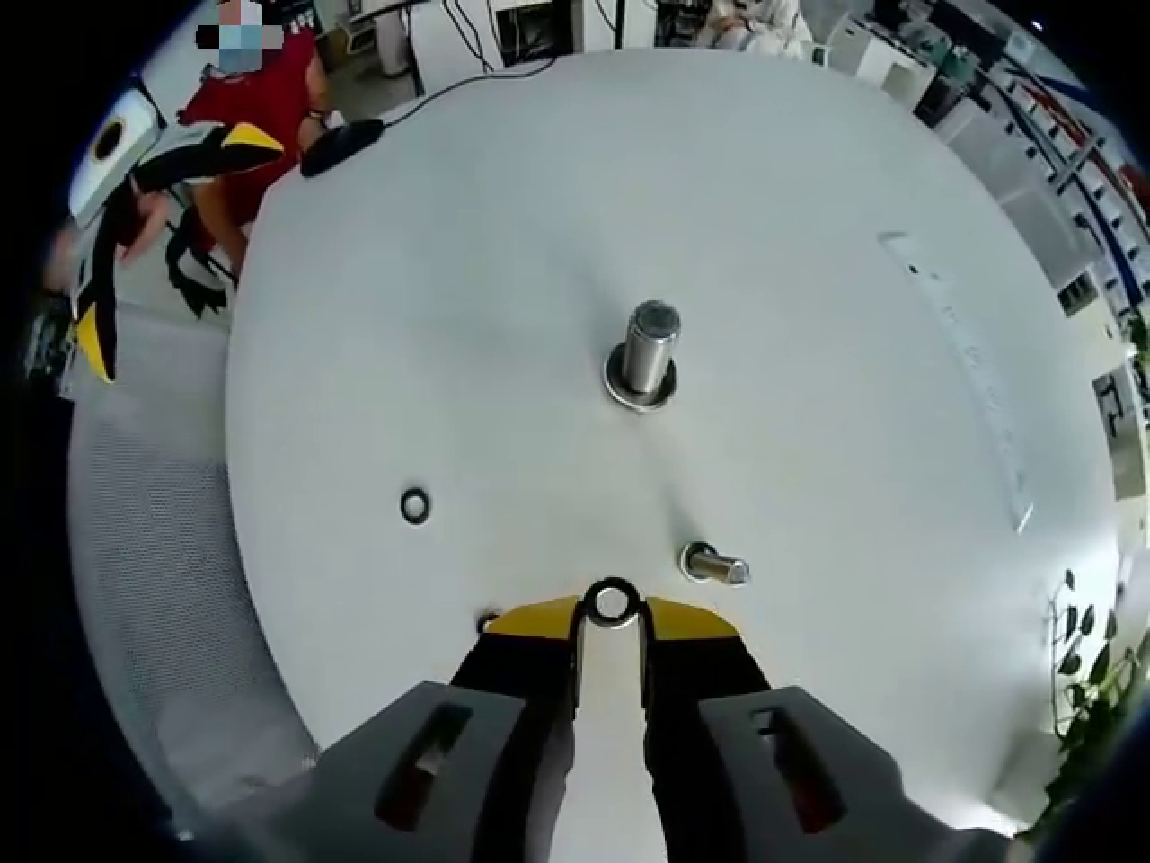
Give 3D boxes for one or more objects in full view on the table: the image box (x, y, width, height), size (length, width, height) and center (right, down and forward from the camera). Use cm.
- large metal bolt: [679, 541, 72, 45], [1.6, 1.5, 6.2], [5.7, 5.5, 14.5] cm
- large metal bolt: [604, 300, 77, 112], [3.6, 2.5, 6.9], [3.0, -2.8, 16.5] cm

